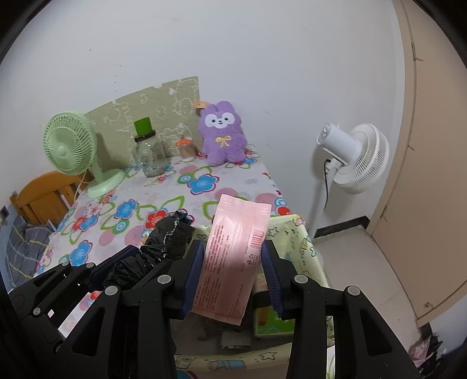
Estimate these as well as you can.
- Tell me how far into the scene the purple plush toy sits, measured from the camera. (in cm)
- Depth: 50.9 cm.
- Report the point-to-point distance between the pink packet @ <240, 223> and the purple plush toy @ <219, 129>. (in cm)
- Close to 44.7 cm.
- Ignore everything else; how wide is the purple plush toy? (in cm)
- Roughly 12.4 cm.
